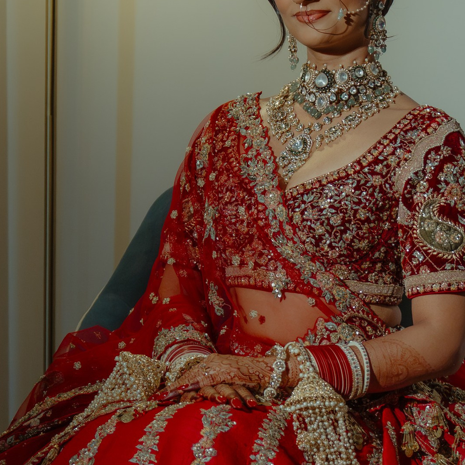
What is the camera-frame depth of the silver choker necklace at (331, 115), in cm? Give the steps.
Edge pixels: (276, 161), (391, 79)
Real span across the view ~ 20.2 cm
Span in pixels = sqrt((391 - 276)**2 + (161 - 79)**2) = 141 px
Focal length ~ 1770 px
Distance from the camera = focal length * real span / span in pixels = 1770 * 20.2 / 141 = 253.6 cm
